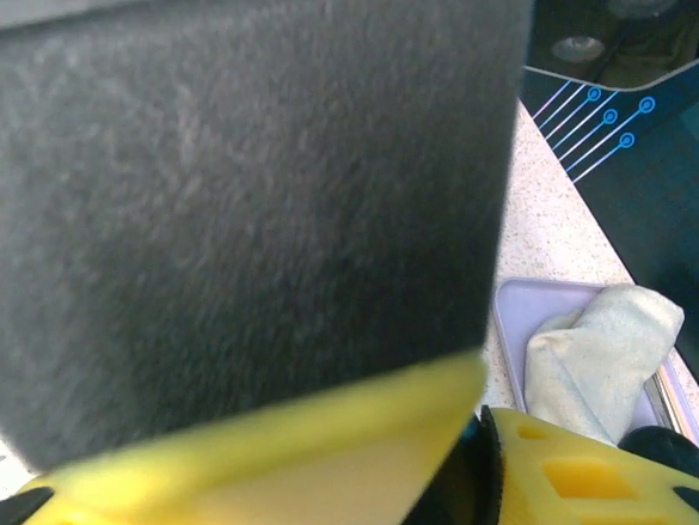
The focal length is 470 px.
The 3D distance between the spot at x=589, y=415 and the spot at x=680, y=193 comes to 29.8 cm.
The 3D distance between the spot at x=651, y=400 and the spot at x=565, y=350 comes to 13.8 cm.
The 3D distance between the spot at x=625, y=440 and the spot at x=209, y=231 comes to 49.2 cm.
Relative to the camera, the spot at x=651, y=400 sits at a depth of 48.3 cm.
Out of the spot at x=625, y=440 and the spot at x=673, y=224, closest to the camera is the spot at x=625, y=440.
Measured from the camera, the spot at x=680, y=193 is 51.5 cm away.
